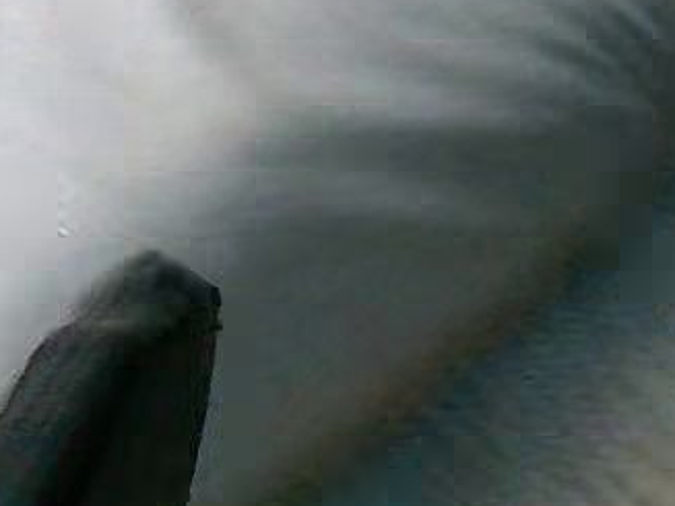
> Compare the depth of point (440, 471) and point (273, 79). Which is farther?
point (440, 471)
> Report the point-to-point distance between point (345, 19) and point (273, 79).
4.9 cm
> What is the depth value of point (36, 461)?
6.3 cm
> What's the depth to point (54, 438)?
6.4 cm
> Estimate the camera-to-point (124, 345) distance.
7.5 cm
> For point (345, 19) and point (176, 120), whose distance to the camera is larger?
point (345, 19)
